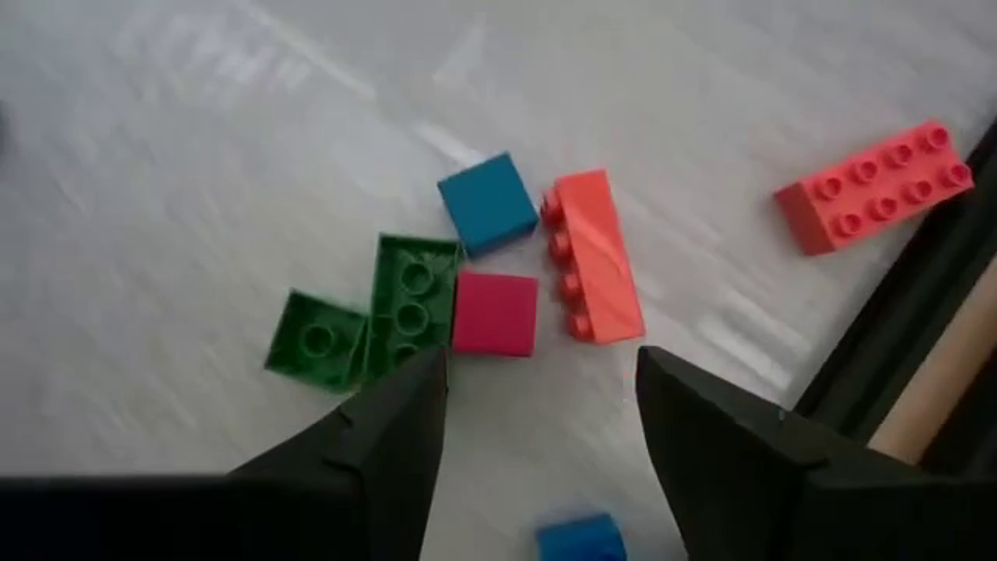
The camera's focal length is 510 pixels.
Does moving the blue single-stud plastic cube seen at (493, 212) a short way to the left in the image take it farther from the long red block seen at (898, 178)? Answer: yes
If someone behind the camera can't find the long red block seen at (898, 178), should I say check to the right or left of the blue single-stud plastic cube seen at (493, 212)? Answer: right
